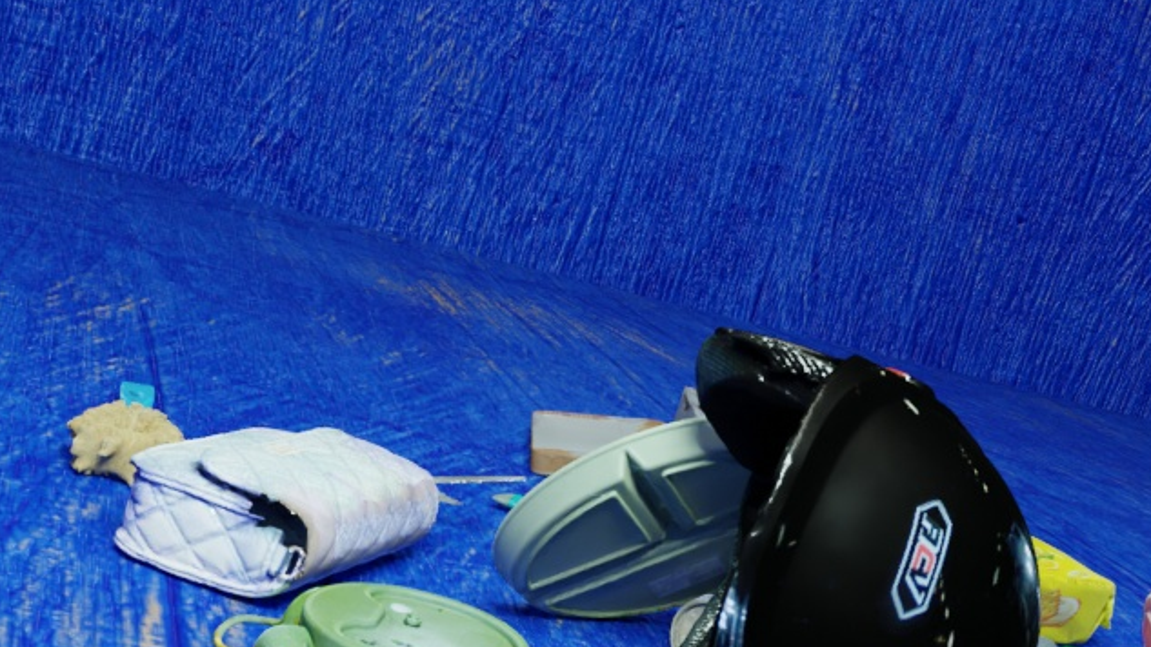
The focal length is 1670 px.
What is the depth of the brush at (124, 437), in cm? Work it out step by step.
Opposite edges: (73, 469), (161, 411)
Actual size parallel to the image plane ~ 7.6 cm
Size in pixels = sqrt((161 - 73)**2 + (469 - 411)**2) = 105 px
Depth = focal length * actual size / size in pixels = 1670 * 7.6 / 105 = 120.9 cm
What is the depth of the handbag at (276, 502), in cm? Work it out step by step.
Opposite edges: (124, 508), (435, 516)
Actual size parallel to the image plane ~ 19.3 cm
Size in pixels = sqrt((435 - 124)**2 + (516 - 508)**2) = 311 px
Depth = focal length * actual size / size in pixels = 1670 * 19.3 / 311 = 103.6 cm
